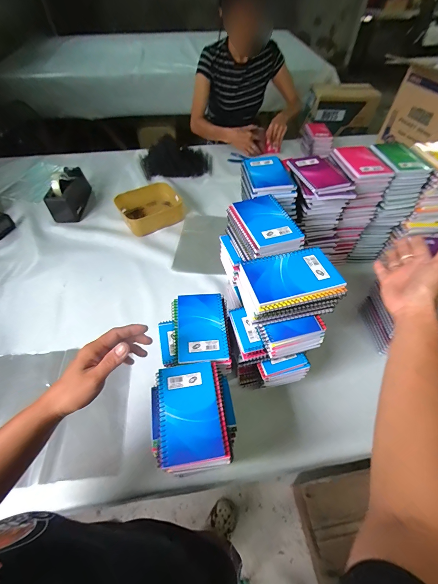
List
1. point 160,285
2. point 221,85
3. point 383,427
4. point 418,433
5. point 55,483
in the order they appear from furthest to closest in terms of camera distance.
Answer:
1. point 221,85
2. point 160,285
3. point 55,483
4. point 383,427
5. point 418,433

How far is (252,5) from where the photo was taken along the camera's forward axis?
1.07 metres

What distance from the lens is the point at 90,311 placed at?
70.9 centimetres

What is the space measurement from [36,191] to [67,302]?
55.2 centimetres

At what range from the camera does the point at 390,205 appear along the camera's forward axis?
2.104 ft

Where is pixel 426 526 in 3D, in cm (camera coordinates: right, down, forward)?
(16.2, 18.2, 21.2)

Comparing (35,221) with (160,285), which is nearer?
(160,285)

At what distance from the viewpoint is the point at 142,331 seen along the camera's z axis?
379 millimetres

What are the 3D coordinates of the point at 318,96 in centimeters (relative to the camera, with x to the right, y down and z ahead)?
(70.6, -138.4, 193.0)

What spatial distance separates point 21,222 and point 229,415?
0.87 m

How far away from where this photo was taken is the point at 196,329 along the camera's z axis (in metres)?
0.47

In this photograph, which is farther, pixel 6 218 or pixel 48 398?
pixel 6 218

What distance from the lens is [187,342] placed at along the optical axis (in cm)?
45.3

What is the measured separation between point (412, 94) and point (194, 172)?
2.940 ft

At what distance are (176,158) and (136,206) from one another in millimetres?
306

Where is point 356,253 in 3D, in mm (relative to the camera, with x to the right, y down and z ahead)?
(389, -109, 771)

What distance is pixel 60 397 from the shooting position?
1.058 feet

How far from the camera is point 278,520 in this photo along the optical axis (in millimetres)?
1058

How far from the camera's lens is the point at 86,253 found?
79.2 centimetres

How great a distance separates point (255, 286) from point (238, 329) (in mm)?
118

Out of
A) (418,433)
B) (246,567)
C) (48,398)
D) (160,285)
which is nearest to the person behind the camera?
(418,433)

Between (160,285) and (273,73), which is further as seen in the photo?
(273,73)

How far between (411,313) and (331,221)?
13.97 inches
